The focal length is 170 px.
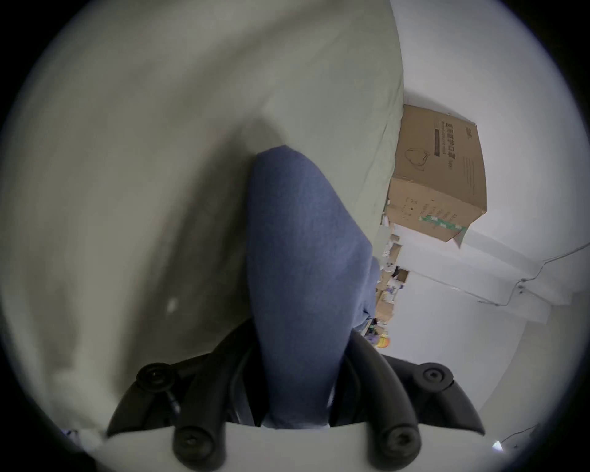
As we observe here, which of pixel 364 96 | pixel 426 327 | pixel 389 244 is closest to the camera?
pixel 364 96

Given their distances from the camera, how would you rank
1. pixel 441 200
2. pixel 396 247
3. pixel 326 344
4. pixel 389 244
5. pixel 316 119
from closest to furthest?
pixel 326 344 → pixel 316 119 → pixel 441 200 → pixel 389 244 → pixel 396 247

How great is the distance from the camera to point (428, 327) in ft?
6.381

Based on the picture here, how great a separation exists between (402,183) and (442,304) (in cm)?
254.5

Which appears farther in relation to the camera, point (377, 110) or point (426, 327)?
point (426, 327)

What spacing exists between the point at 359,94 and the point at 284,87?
12.2 centimetres

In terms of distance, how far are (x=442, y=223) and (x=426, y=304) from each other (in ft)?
6.913

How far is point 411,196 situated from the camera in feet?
2.311

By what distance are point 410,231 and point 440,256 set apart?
73.5 centimetres

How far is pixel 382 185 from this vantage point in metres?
0.435

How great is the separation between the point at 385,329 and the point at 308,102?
2.971 meters

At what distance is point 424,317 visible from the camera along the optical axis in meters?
2.021

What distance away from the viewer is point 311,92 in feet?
0.240

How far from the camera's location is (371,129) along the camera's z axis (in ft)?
0.619

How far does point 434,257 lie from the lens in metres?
2.154

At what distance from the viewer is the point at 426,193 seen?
2.032 feet

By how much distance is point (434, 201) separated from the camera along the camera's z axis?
0.628 m

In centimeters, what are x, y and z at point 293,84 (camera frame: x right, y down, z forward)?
(-0.1, -7.1, 6.1)

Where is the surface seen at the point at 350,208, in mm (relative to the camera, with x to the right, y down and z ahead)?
(68, -36, 209)

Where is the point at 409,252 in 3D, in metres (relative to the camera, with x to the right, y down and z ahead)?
(1.779, 0.248, 2.362)

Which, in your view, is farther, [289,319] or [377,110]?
[377,110]

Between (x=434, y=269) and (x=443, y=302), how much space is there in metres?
0.562
